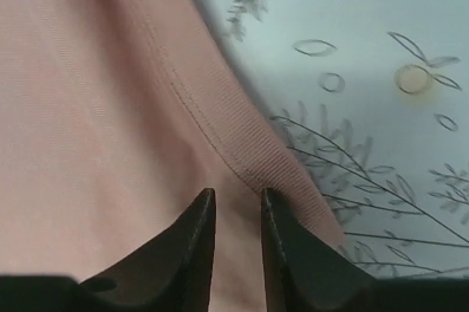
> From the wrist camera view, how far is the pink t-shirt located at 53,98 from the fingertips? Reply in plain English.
The pink t-shirt located at 53,98 is 82 mm away.
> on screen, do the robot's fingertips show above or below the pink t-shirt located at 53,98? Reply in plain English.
The robot's fingertips appear below the pink t-shirt located at 53,98 in the photo.
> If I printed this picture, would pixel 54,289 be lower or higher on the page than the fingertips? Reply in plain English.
In the picture, pixel 54,289 appears lower than the fingertips.
